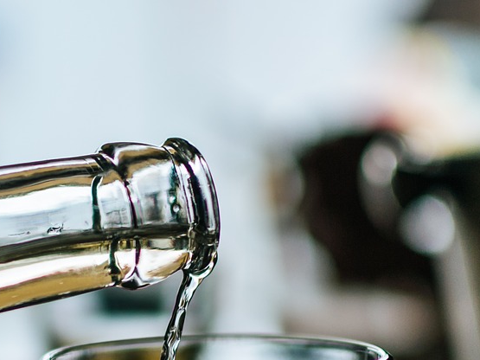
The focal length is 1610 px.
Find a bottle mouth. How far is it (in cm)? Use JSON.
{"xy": [198, 201], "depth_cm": 36.1}
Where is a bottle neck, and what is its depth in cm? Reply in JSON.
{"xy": [42, 231], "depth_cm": 36.8}
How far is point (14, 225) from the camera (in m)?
0.371
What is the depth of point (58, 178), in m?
0.367
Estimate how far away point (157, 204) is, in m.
0.360
